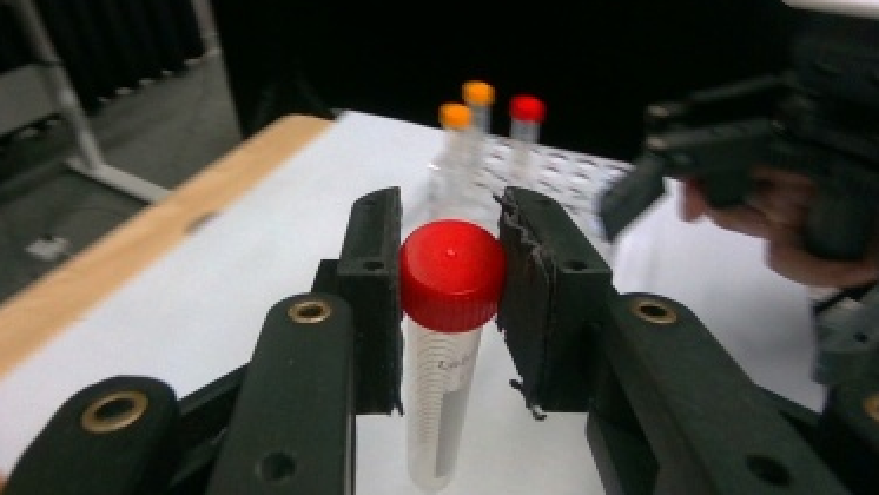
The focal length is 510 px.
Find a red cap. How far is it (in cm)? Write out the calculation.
Location: (453, 262)
Opposite edges: (453, 220), (453, 331)
Size in the image = 331 − 220 = 111 px
True size ≈ 2.2 cm
Distance = focal length × true size / size in the image = 510 × 2.2 / 111 = 10.1 cm
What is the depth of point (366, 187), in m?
0.53
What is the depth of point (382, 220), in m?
0.09
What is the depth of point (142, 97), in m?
2.25
